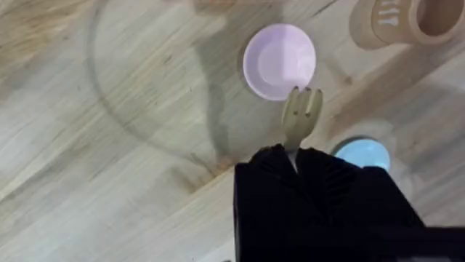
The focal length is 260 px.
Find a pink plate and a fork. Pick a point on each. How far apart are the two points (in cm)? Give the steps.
Pink plate: at (280, 55), depth ≈ 28.8 cm
Fork: at (304, 104), depth ≈ 19.4 cm
Offset across the image ≈ 6.3 cm
Depth offset = 28.8 − 19.4 = 9.4 cm
Distance = √(offset across the image² + depth offset²) = √(6.3² + 9.4²) = 11.3 cm
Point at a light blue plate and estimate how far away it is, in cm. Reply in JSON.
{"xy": [364, 152], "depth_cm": 33.7}
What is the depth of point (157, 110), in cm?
30.2
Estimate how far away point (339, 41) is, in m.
0.293
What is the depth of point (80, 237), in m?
0.351
